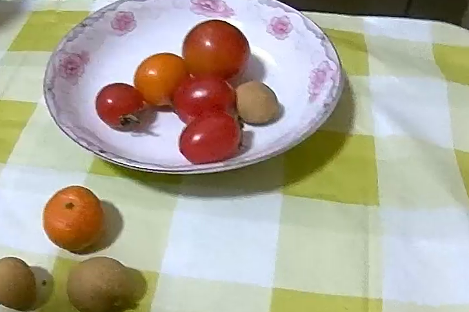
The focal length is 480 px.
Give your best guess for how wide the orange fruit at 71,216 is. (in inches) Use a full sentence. Width-wise, the orange fruit at 71,216 comes in at 1.3 inches.
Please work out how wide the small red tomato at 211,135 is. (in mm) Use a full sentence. The span of the small red tomato at 211,135 from edge to edge is 34 millimetres.
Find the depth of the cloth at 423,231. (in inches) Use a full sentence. The cloth at 423,231 is at a depth of 9.5 inches.
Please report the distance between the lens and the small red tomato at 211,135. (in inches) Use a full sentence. The small red tomato at 211,135 has a depth from the camera of 9.9 inches.
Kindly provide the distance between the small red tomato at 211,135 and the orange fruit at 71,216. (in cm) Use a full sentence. The small red tomato at 211,135 and the orange fruit at 71,216 sit about 8.4 centimetres from each other.
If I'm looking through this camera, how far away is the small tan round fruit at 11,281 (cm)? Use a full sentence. The small tan round fruit at 11,281 has a depth from the camera of 21.9 centimetres.
